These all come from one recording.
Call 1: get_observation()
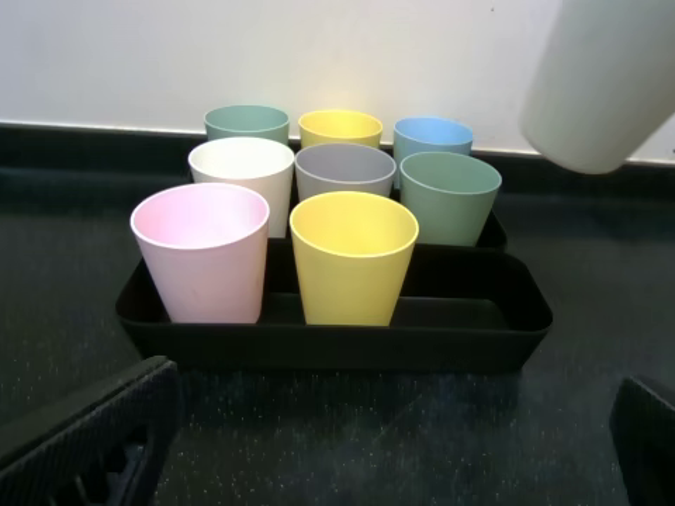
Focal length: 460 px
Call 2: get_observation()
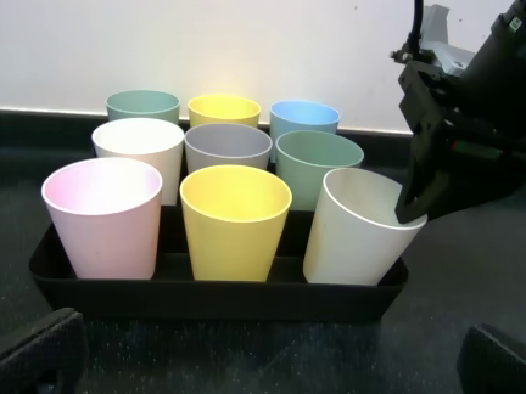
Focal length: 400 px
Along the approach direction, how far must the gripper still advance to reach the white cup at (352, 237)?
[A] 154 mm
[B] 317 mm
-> A
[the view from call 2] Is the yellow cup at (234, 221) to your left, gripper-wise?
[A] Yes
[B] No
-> A
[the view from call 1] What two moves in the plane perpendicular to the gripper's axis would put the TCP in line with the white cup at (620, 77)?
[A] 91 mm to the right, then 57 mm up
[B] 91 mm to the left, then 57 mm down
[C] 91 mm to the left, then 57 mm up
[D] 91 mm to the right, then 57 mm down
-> A
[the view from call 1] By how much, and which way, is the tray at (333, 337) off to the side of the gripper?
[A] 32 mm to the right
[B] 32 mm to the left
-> B
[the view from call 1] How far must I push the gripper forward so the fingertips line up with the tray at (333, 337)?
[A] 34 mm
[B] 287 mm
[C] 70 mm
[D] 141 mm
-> D
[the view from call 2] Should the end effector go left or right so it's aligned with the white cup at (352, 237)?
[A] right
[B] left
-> A
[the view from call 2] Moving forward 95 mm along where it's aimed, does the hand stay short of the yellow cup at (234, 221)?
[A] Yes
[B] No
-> A
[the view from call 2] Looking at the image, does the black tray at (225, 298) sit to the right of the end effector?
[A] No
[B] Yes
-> A
